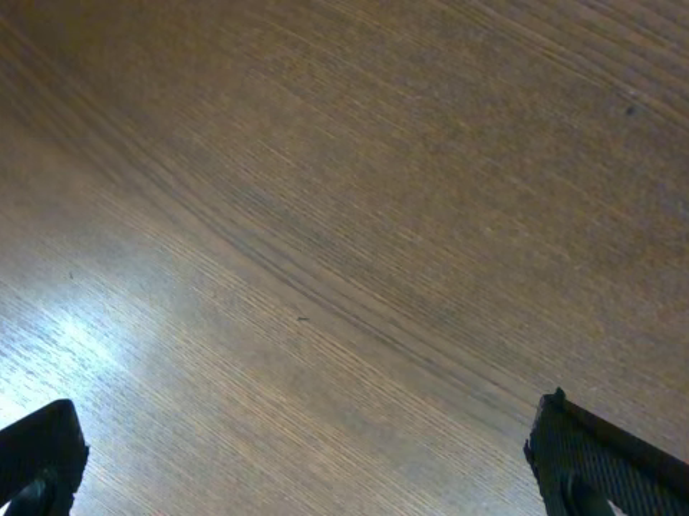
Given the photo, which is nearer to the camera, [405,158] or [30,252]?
[405,158]

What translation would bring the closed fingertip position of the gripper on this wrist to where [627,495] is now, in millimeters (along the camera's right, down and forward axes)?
(49, 1, -24)

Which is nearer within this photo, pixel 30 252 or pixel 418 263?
pixel 418 263

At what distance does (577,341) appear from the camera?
0.785 feet

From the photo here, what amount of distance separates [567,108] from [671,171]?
0.180 ft

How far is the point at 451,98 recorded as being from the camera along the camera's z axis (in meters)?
0.239

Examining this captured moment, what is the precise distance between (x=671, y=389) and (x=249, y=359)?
21.7cm

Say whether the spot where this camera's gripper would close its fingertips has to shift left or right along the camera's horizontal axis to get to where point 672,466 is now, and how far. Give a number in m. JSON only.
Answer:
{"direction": "right", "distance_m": 0.054}

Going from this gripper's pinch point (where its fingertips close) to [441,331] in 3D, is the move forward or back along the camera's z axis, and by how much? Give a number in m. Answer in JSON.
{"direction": "forward", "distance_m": 0.156}

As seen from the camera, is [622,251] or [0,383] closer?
[622,251]

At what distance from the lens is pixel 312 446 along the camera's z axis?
26.9cm

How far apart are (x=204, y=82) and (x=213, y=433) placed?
20.9 cm

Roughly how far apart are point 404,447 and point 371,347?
59 millimetres

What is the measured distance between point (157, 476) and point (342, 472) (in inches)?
4.81

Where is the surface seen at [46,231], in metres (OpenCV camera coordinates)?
(-0.193, -0.017, 0.287)

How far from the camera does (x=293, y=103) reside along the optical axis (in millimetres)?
253

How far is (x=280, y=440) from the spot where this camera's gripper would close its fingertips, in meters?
0.195

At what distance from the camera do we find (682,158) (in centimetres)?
22.5

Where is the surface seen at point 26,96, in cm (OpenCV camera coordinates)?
(-20.3, -10.3, 28.2)

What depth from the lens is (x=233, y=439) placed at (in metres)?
0.278

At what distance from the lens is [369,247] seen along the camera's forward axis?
0.253 metres

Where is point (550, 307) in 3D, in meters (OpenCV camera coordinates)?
(0.103, 0.025, 0.240)

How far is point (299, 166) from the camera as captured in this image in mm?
256

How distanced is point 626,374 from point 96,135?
1.054 ft

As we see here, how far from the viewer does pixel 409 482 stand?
0.856ft
